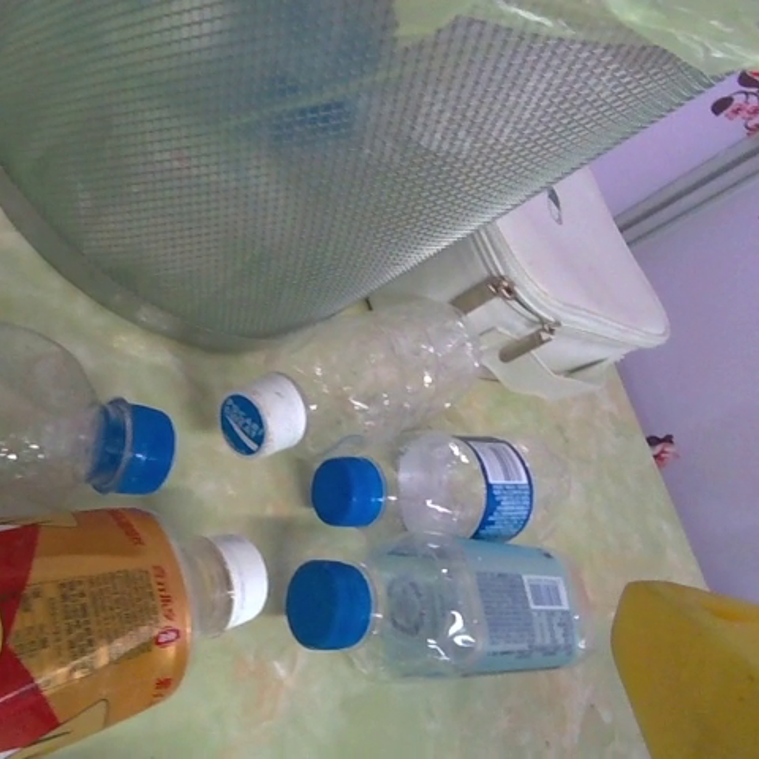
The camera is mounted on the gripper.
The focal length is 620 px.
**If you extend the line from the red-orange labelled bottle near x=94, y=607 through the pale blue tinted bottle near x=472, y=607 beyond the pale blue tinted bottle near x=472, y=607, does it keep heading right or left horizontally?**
right

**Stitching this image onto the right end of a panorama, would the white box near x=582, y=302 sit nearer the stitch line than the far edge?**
no

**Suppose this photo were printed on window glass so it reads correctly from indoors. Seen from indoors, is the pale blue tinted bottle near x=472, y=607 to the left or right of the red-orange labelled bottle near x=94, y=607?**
right

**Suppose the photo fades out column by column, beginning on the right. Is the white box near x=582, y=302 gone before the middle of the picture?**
yes

